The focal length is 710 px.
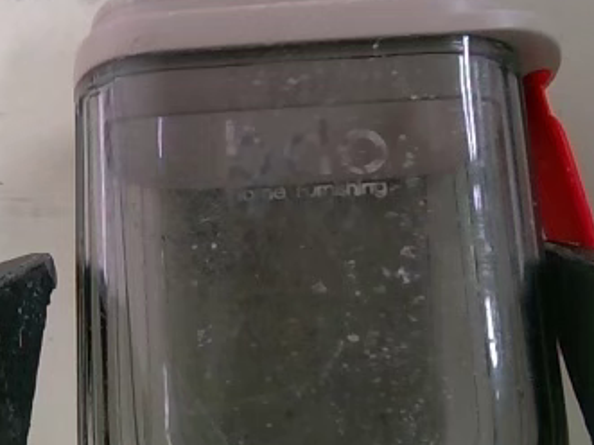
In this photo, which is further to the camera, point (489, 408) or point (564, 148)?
point (564, 148)

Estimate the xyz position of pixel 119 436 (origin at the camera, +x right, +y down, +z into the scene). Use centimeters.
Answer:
(-2.4, 2.9, 9.2)

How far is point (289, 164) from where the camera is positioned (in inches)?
3.73

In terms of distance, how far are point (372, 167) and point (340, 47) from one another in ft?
0.064

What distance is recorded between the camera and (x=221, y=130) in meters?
0.098

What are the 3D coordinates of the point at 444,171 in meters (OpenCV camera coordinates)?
(0.019, -0.007, 0.095)

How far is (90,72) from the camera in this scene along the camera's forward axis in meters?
0.105

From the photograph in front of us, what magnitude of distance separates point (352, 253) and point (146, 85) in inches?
1.56

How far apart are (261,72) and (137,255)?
32 millimetres

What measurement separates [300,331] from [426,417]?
0.74 inches

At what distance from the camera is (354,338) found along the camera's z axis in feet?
0.302

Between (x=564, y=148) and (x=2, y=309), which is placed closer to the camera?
(x=2, y=309)

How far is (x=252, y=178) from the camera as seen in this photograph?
9.4 centimetres

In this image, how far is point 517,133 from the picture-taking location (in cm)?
10.1

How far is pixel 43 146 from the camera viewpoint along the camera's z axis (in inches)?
5.30

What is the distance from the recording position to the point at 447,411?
3.53 inches

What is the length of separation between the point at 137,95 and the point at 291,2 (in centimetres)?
2.7

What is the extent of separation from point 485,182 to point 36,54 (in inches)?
3.70

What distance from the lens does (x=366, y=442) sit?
0.297 feet

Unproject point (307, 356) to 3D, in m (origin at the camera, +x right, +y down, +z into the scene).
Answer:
(0.001, 0.017, 0.092)
